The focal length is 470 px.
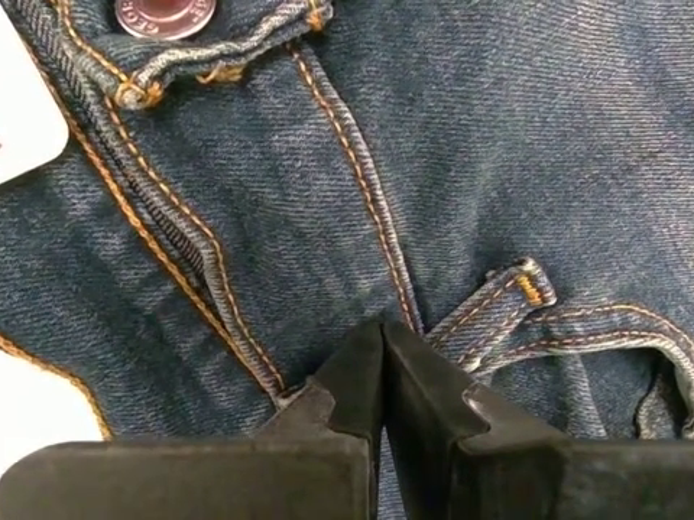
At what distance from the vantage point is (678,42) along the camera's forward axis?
119mm

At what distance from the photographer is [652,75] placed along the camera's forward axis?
12.0 cm

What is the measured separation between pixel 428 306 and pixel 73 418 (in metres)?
0.087

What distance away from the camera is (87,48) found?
0.087 meters

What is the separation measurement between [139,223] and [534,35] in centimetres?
9.8

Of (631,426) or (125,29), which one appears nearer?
(125,29)

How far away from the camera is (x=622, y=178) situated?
0.124 meters

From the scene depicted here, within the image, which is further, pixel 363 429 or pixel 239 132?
pixel 239 132

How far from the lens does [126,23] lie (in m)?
0.089

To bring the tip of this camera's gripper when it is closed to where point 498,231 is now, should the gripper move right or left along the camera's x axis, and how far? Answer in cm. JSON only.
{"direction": "right", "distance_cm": 3.2}

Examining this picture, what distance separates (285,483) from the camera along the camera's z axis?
1.38 inches

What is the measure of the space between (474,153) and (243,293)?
0.064 meters

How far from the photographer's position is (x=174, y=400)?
10.6 cm

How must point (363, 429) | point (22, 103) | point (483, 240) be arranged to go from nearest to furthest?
point (363, 429) < point (22, 103) < point (483, 240)

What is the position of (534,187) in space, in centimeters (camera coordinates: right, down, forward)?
(4.8, -1.9, 12.1)

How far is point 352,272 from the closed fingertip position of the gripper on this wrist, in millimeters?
18

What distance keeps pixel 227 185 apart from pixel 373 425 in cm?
6.0

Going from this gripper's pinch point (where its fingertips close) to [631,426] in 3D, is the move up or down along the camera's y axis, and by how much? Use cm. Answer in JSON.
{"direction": "down", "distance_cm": 3.1}

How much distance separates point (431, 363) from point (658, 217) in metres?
0.088

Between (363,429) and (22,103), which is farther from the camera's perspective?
(22,103)

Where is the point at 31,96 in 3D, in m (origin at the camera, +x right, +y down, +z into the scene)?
(-0.060, -0.031, 0.086)

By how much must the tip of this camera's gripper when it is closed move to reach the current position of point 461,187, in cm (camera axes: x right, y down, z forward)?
(2.1, -3.8, 0.4)

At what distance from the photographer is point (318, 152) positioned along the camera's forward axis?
102 mm

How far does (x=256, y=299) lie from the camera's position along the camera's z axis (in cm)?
10.6

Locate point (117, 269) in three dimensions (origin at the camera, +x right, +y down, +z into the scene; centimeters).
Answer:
(-4.9, 0.2, 9.8)

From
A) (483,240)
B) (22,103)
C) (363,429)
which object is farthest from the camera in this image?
(483,240)

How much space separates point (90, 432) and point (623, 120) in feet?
0.493
